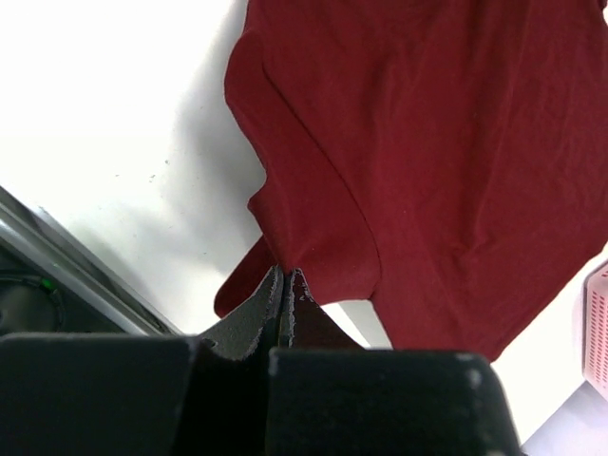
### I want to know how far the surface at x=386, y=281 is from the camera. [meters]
0.387 m

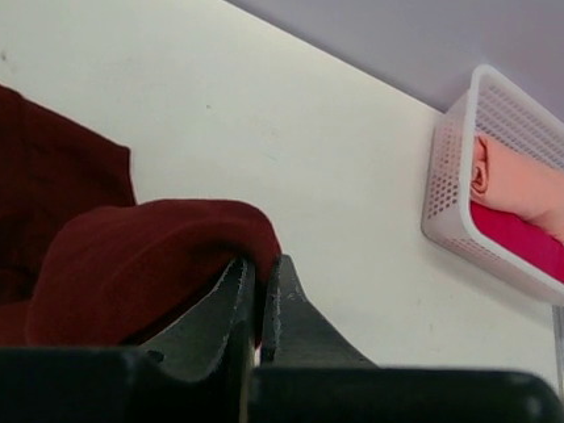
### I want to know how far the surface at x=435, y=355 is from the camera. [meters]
0.643 m

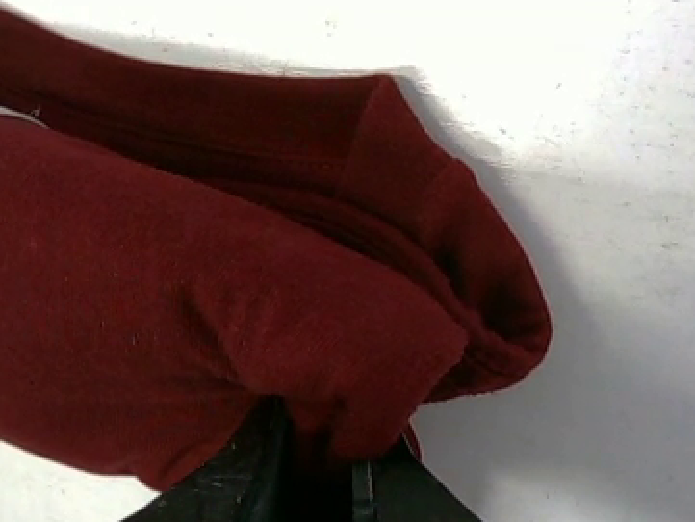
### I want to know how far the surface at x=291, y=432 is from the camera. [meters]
0.118 m

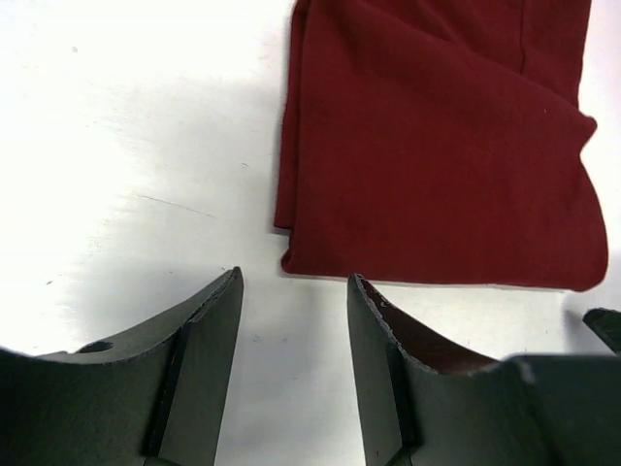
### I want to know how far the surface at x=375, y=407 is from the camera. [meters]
0.085 m

